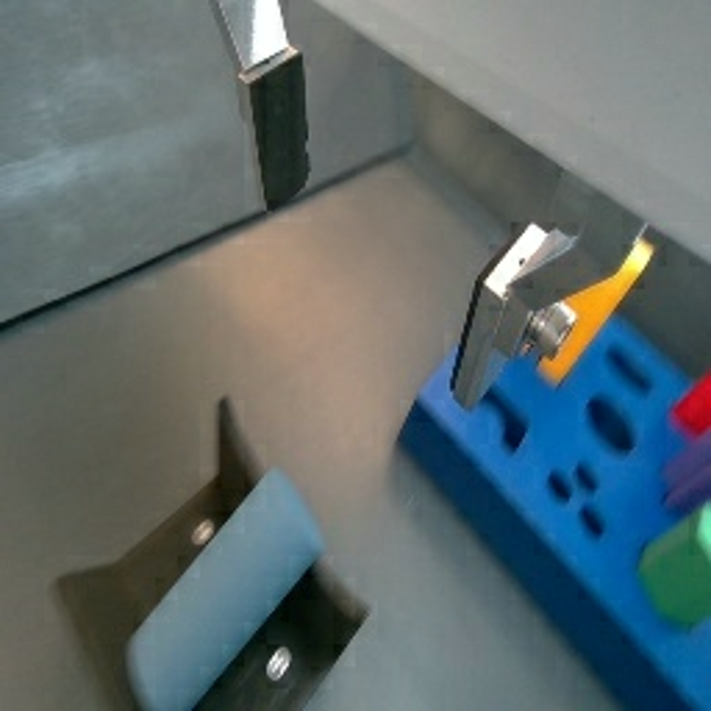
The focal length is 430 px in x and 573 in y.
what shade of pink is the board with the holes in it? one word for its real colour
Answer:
Blue
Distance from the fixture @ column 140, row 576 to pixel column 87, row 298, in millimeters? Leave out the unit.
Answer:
185
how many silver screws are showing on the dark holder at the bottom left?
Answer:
There are two screws showing on it.
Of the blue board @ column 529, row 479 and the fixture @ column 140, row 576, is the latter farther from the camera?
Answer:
no
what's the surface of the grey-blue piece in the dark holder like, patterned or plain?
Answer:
It's plain and smooth, with no pattern.
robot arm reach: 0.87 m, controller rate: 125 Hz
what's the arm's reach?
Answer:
0.87 m
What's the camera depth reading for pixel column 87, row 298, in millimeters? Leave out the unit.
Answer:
350
